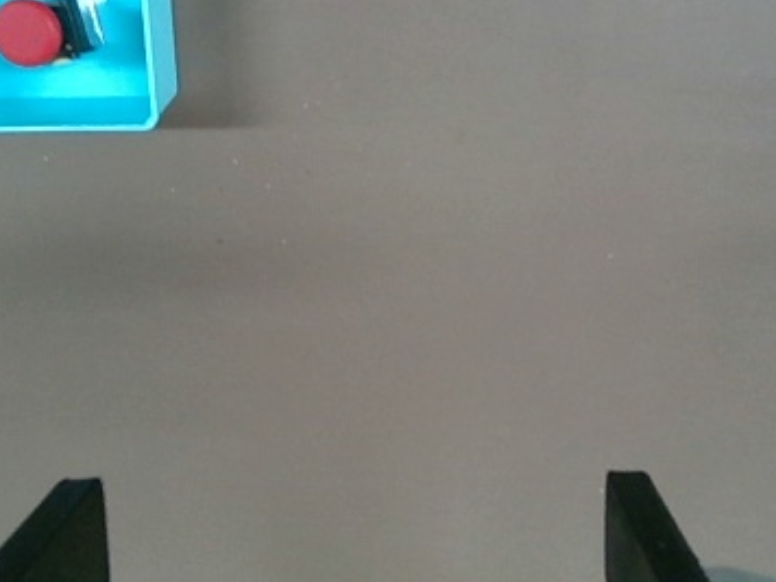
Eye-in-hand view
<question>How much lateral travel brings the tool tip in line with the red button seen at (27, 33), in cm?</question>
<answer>20.4 cm left</answer>
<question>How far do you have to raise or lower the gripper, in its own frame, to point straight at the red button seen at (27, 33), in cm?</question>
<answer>11.3 cm up</answer>
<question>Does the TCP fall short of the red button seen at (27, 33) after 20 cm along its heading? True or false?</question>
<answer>true</answer>
